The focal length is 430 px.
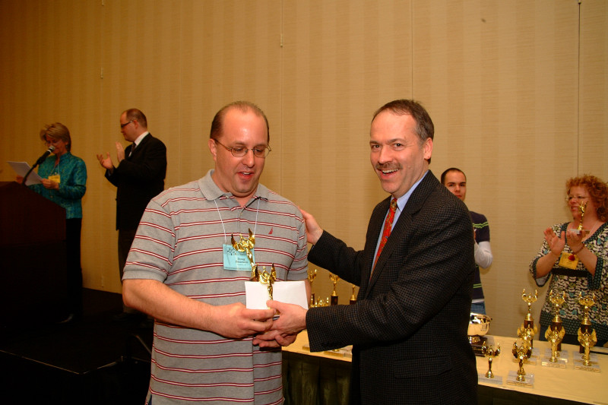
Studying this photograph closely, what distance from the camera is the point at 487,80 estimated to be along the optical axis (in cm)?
414

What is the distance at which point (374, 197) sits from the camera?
15.2 ft

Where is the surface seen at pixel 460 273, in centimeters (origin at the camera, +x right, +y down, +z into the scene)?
(54, 25, 151)

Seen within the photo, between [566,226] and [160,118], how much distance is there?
504 cm

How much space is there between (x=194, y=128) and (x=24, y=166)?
2.02 meters

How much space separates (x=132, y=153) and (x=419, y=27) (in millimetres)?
3209

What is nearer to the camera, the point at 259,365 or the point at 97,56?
the point at 259,365

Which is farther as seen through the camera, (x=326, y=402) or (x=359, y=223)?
(x=359, y=223)

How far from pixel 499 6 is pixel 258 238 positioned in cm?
377

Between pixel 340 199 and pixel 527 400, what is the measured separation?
313 cm

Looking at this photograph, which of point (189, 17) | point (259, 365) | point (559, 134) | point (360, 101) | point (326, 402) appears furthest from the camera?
point (189, 17)

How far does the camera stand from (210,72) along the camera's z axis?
5664mm

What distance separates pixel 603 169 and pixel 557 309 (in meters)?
1.80

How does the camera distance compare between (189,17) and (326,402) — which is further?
(189,17)

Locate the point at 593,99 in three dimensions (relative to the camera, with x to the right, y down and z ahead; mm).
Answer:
(2520, -894, 3783)

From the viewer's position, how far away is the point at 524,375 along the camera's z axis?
2027mm

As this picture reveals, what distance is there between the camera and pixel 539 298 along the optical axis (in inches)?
157

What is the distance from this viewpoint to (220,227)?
153 centimetres

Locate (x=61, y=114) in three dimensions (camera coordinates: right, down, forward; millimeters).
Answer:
(-3886, -1415, 6969)

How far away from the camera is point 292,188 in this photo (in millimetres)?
5133

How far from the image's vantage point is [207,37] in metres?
5.66

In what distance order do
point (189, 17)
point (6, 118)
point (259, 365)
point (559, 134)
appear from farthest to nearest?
point (6, 118) → point (189, 17) → point (559, 134) → point (259, 365)

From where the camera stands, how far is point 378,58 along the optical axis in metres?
4.60
